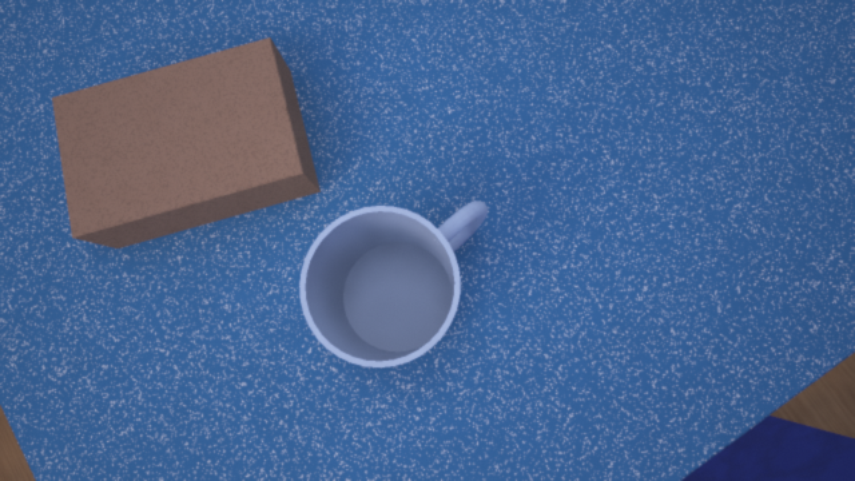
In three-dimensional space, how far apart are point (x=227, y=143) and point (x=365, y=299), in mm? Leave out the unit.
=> 140
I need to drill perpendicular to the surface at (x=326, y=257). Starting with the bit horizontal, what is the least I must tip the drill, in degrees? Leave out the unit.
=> 0
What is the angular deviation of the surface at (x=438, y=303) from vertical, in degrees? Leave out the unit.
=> 90
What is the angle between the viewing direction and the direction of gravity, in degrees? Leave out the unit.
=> 10
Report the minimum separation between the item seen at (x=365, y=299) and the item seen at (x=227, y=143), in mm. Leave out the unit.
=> 56
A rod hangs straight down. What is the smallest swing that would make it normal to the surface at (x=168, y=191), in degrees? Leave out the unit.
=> 0
